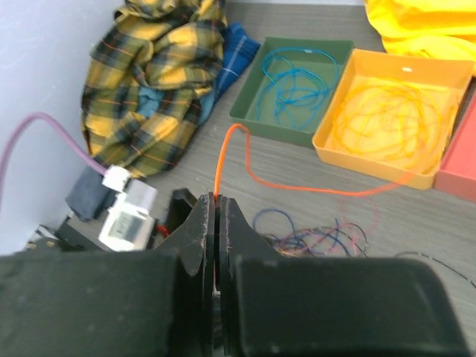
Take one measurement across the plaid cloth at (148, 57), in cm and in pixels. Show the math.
Real span ~ 23.5 cm
Opposite edges: (102, 39), (213, 84)
Span in the image = sqrt((213 - 102)**2 + (84 - 39)**2) = 120 px
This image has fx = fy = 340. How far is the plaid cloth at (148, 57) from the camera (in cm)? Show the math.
Depth = focal length * real span / span in the image = 340 * 23.5 / 120 = 66.6 cm
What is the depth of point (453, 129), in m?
0.51
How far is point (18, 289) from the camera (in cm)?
3.2
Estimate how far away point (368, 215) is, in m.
0.52
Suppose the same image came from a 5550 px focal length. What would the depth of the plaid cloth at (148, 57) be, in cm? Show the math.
Depth = focal length * real span / span in the image = 5550 * 23.5 / 120 = 1086.9 cm
